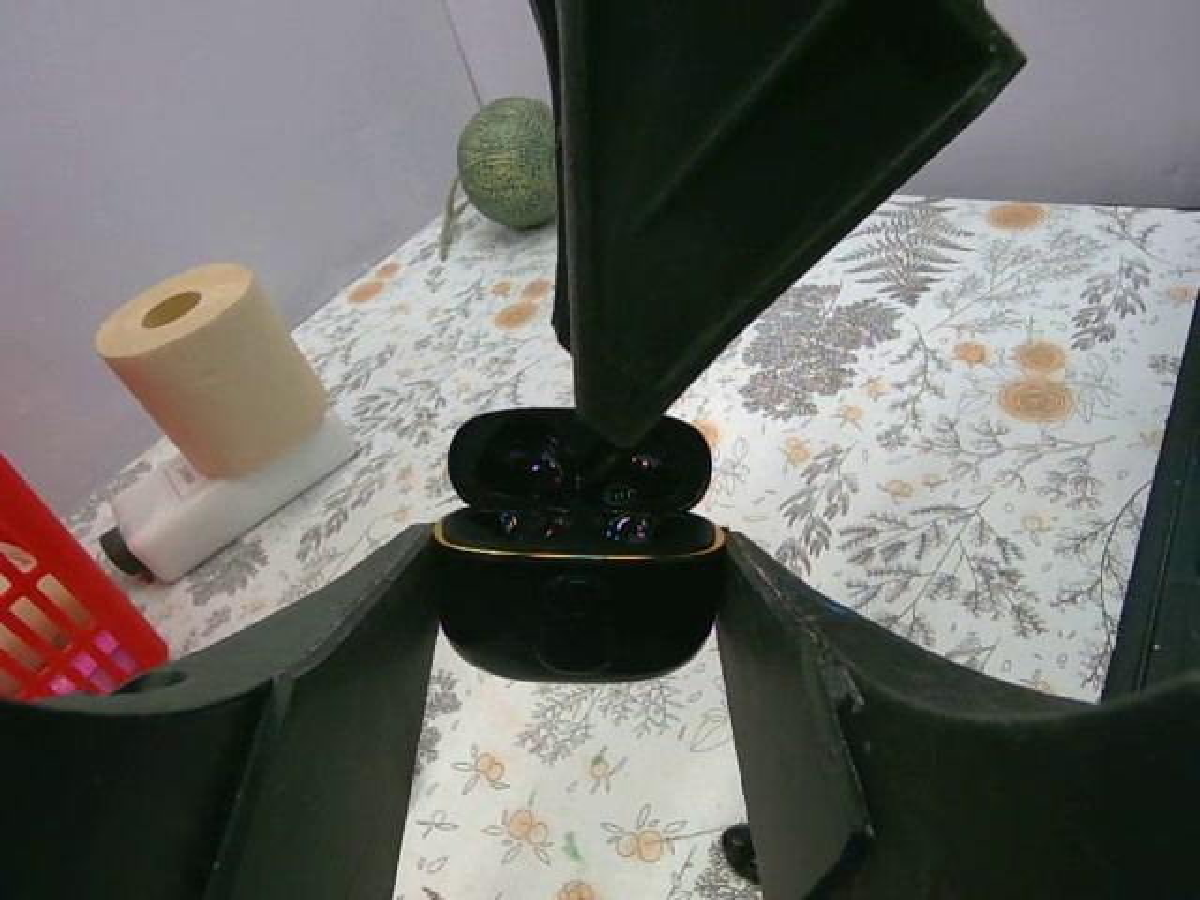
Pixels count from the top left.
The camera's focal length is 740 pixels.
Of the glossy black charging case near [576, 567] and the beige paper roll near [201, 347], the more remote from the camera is the beige paper roll.
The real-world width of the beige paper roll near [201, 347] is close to 100 millimeters.
